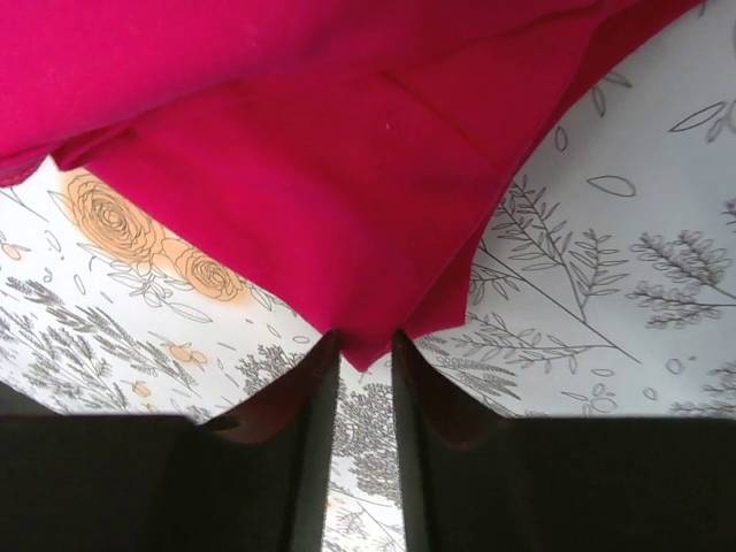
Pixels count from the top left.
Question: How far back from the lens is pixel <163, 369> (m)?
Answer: around 0.238 metres

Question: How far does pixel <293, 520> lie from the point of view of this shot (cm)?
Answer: around 6.5 centimetres

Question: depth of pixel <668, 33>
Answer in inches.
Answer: around 3.5 inches

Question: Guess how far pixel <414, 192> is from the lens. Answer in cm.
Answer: around 12.2 centimetres

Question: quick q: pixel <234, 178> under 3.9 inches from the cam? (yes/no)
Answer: no

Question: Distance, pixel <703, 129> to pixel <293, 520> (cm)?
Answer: around 11.4 centimetres

